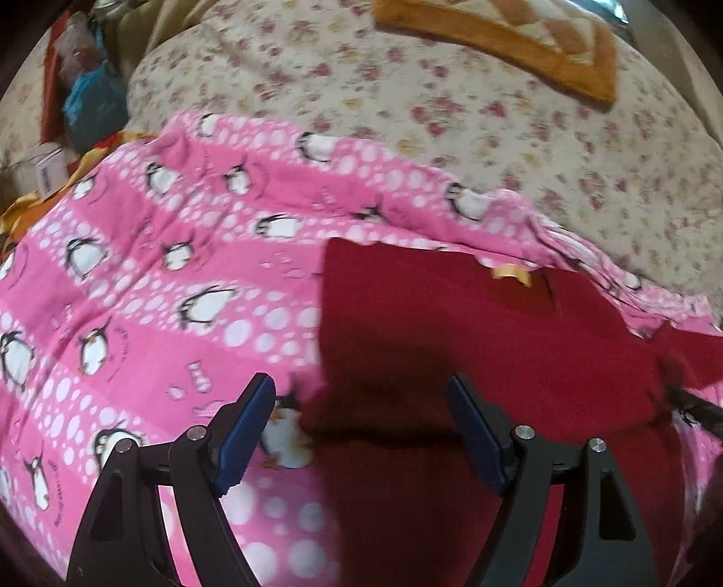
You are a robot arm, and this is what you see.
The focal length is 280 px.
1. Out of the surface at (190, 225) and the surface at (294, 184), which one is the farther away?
the surface at (294, 184)
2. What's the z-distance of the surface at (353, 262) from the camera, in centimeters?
approximately 20.0 centimeters
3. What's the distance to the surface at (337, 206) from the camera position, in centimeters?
approximately 32.3 centimeters
